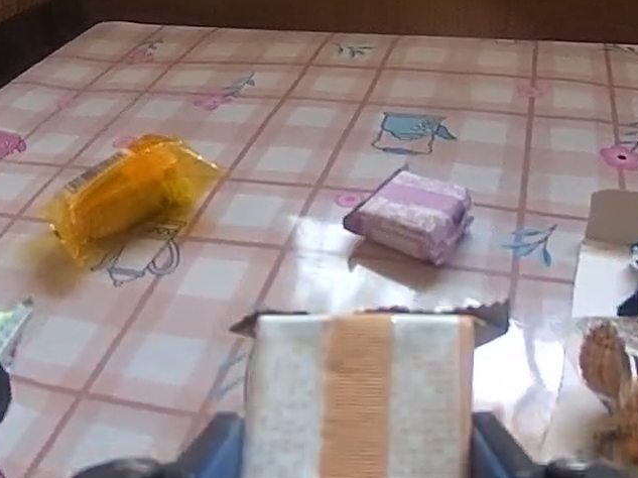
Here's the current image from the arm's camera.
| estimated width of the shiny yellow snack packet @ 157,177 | 1.8 inches |
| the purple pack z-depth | 15.5 inches |
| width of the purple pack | 2.2 inches |
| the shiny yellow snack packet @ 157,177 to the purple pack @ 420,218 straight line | 6.2 inches |
